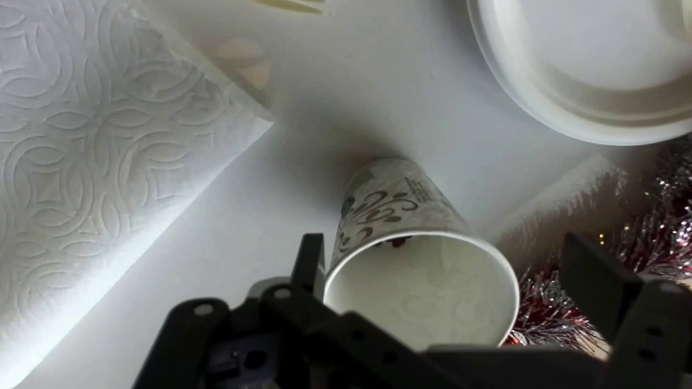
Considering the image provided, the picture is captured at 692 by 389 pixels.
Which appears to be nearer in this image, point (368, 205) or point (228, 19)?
point (368, 205)

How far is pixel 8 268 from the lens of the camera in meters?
0.272

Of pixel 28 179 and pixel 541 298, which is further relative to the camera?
pixel 541 298

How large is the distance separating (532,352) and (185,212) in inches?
9.81

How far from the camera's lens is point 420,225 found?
173 mm

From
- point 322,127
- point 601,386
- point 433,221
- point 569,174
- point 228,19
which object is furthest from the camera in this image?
point 569,174

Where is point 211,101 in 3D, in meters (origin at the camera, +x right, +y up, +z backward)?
(-0.071, 0.049, -0.239)

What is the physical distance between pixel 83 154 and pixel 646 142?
0.329 m

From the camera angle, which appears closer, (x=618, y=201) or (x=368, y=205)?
(x=368, y=205)

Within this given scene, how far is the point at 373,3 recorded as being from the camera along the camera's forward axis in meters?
0.242

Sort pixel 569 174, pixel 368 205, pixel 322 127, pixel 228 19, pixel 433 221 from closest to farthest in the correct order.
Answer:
pixel 433 221, pixel 368 205, pixel 228 19, pixel 322 127, pixel 569 174

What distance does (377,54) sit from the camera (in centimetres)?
25.4

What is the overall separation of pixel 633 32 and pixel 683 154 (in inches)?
3.35

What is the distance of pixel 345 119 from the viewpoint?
0.887ft

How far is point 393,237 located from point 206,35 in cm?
16.0

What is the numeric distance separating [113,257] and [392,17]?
216 mm

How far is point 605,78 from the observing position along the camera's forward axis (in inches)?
10.34

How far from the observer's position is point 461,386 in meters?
0.073

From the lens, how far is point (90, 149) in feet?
0.824

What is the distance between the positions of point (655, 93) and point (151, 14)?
0.293 m

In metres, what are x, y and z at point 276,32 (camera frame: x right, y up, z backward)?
(-0.038, 0.089, -0.247)

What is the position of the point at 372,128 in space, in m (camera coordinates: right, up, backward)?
(0.016, 0.041, -0.274)

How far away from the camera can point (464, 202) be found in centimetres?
29.9
